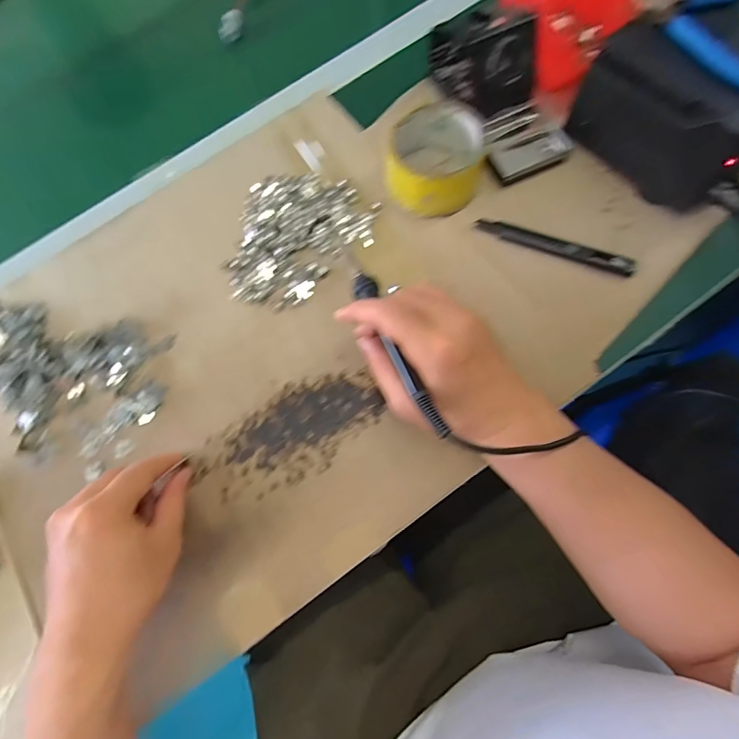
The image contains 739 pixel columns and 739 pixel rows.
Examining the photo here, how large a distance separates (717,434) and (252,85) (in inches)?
46.88

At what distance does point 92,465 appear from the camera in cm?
35.0

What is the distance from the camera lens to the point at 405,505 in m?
0.34

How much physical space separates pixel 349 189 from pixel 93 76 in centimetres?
95.2

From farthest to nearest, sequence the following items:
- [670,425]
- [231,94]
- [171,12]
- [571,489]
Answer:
1. [231,94]
2. [171,12]
3. [670,425]
4. [571,489]

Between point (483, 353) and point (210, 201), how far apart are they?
31.4cm

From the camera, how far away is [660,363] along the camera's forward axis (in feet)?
1.98

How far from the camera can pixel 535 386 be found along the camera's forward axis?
0.36 metres

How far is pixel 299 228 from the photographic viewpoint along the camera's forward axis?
1.350ft

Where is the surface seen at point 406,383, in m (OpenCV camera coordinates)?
(0.024, 0.010, 0.297)

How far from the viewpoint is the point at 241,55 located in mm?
1049

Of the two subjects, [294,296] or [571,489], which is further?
[294,296]

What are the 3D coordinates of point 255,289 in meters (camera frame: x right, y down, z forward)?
(-0.107, -0.073, 0.400)

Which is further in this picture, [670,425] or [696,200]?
[670,425]

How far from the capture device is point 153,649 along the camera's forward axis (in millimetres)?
307

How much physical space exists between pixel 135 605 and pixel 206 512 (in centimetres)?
8.7

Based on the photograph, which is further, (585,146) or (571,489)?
(585,146)

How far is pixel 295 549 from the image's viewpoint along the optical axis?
331mm

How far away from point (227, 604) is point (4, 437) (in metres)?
0.25

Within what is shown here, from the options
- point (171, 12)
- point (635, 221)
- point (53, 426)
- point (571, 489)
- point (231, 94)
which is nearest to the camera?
point (571, 489)

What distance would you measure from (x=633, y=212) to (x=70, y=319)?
20.46 inches

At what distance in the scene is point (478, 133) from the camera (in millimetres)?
397

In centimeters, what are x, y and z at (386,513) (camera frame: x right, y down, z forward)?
(1.3, 11.5, 33.9)
